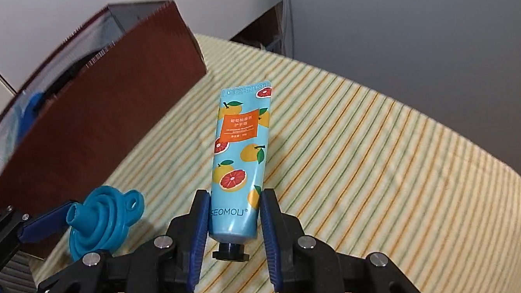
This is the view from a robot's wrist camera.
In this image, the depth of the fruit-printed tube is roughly 4.2 inches.
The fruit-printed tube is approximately 1.0 inches in width.
